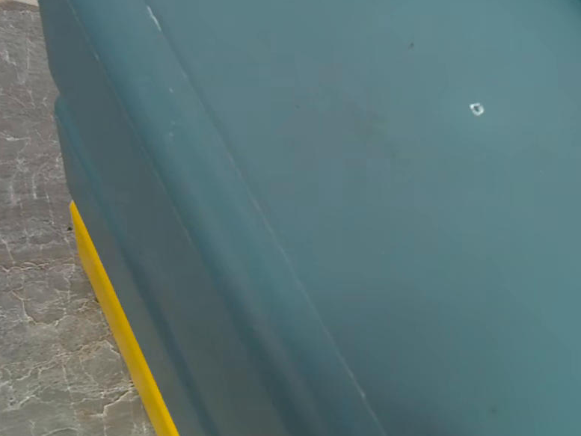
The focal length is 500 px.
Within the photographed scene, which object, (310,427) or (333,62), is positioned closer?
(310,427)

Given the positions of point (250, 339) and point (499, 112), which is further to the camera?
point (499, 112)

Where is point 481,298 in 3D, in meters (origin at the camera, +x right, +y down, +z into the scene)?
(0.047, 0.019, 0.123)

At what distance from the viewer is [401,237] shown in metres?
0.12

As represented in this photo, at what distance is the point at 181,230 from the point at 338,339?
41 millimetres

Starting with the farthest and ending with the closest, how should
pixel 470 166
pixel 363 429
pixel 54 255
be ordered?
pixel 54 255 → pixel 470 166 → pixel 363 429

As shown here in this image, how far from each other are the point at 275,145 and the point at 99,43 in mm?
46

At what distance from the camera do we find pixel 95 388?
0.29 m

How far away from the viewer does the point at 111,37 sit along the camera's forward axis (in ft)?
0.39

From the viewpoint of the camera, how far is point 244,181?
0.11 m

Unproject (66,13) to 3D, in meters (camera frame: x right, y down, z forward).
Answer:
(-0.057, -0.048, 0.131)

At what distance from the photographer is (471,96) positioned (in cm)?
15.4

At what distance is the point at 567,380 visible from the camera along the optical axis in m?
0.12

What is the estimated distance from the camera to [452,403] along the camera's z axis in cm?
10.8

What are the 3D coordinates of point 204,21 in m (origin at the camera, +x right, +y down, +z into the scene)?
(-0.023, -0.047, 0.136)

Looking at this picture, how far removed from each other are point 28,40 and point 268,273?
376mm

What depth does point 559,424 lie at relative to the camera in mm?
113

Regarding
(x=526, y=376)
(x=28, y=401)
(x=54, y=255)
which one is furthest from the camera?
(x=54, y=255)

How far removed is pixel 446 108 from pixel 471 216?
0.107ft

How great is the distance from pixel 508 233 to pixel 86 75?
0.12 meters

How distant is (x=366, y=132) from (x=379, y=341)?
0.05 metres

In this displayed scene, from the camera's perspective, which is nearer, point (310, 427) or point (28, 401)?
point (310, 427)

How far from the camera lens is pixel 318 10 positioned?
0.15 meters
